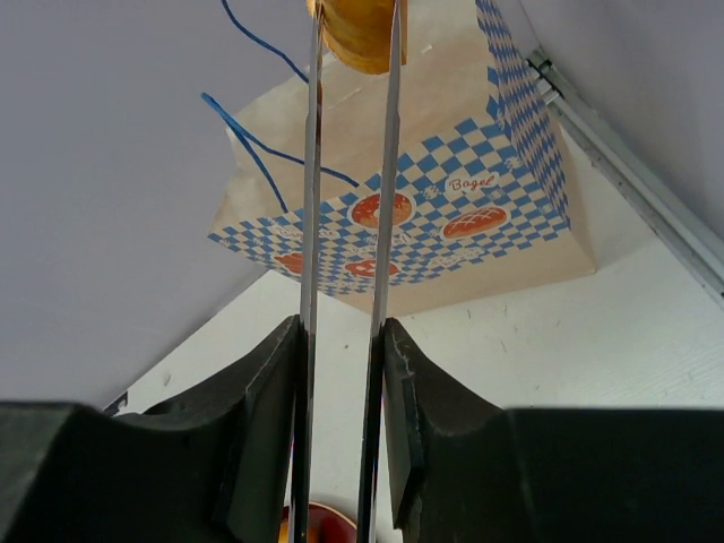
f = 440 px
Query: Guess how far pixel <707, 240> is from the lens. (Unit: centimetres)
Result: Pixel <707, 240> sits about 42.3 cm away.
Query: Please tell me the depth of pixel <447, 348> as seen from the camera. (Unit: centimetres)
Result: The depth is 53.8 cm.
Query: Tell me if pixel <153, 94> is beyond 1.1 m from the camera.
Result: Nope
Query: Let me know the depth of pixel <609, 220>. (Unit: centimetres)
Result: 46.8 cm.
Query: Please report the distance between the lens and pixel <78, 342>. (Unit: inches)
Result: The camera is 32.2 in from pixel <78, 342>.
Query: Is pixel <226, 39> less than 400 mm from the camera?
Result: Nope
